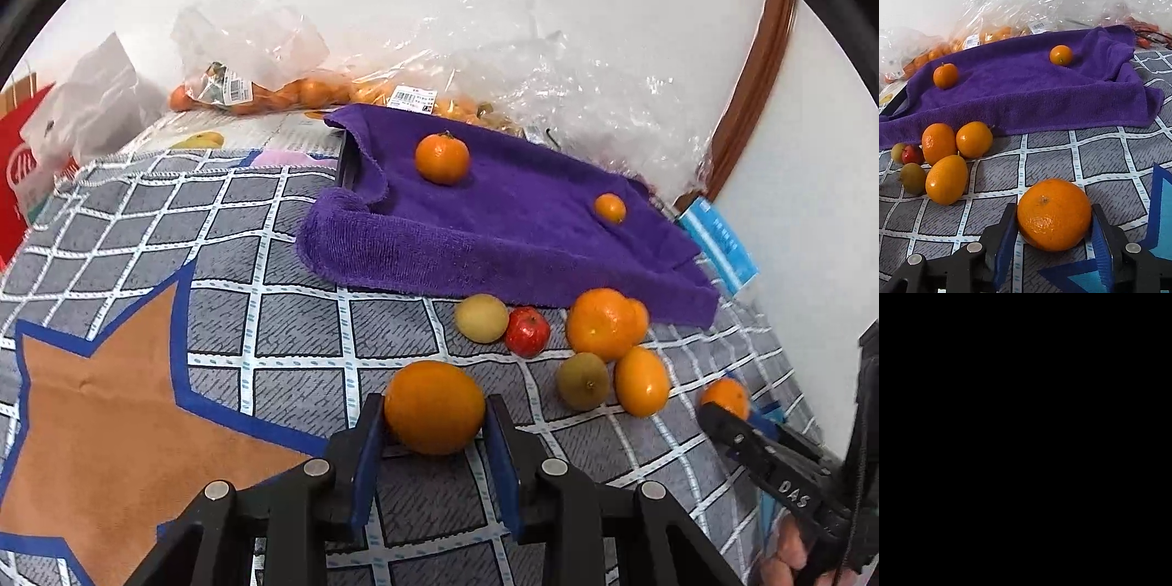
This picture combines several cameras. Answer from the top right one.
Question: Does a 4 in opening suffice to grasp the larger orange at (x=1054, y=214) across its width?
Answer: yes

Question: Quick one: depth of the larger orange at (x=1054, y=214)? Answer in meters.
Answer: around 0.098 m

